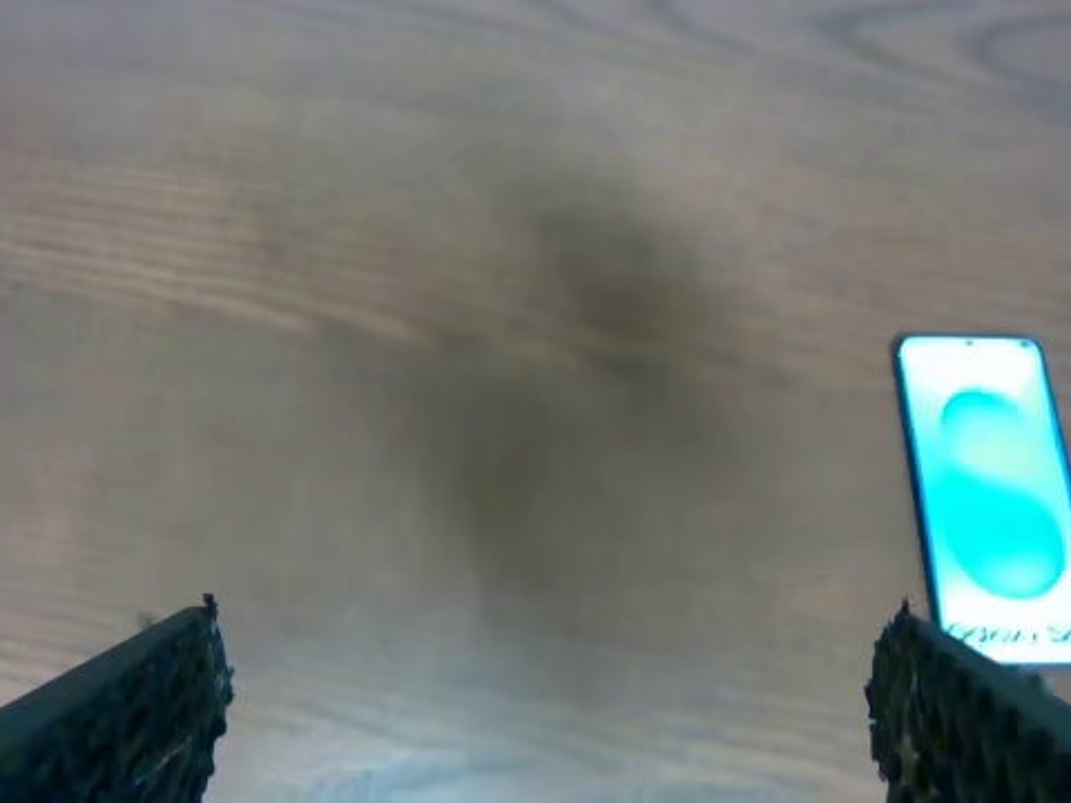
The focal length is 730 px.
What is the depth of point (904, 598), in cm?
32.7
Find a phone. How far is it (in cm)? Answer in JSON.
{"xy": [1016, 603], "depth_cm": 32.2}
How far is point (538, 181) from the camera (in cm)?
39.8
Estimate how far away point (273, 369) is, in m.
0.35
